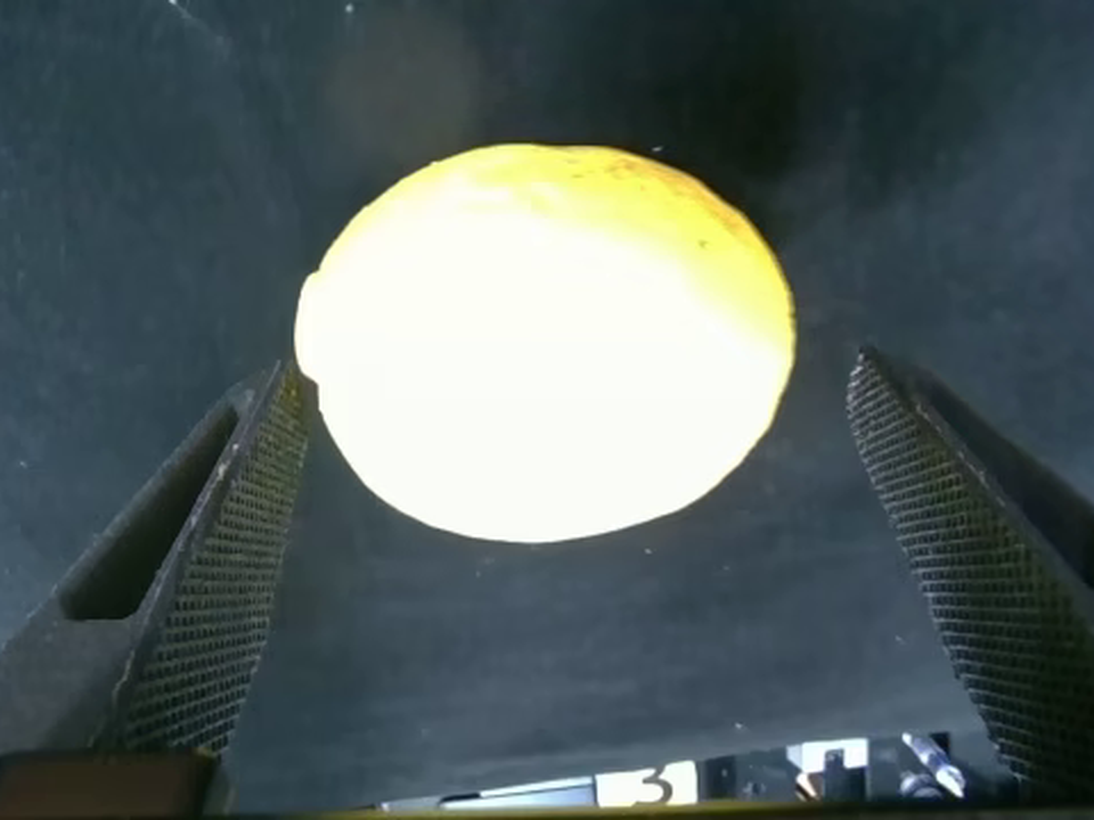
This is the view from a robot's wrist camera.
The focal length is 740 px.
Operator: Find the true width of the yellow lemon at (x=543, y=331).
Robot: 3.0 inches
